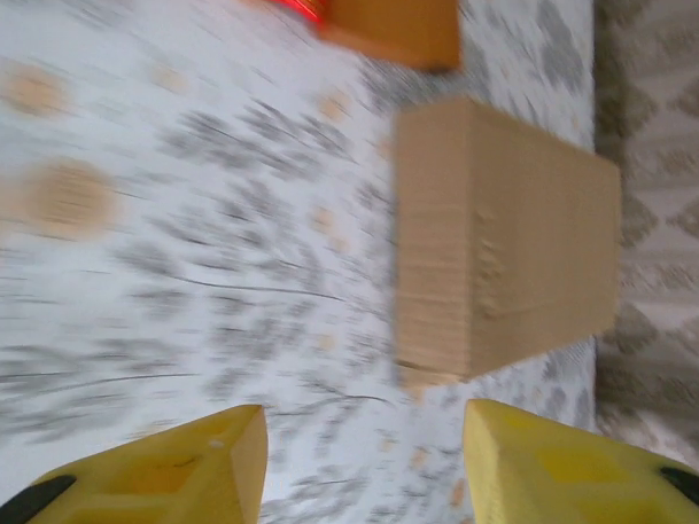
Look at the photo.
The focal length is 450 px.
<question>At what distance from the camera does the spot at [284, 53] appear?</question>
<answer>8.9 inches</answer>
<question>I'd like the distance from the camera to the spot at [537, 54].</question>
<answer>16.9 inches</answer>
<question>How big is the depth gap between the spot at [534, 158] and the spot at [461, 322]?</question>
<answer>2.0 inches</answer>
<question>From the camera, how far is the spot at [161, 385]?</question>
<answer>7.4 inches</answer>
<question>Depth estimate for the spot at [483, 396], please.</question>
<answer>14.5 inches</answer>
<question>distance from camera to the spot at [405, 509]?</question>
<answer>11.8 inches</answer>
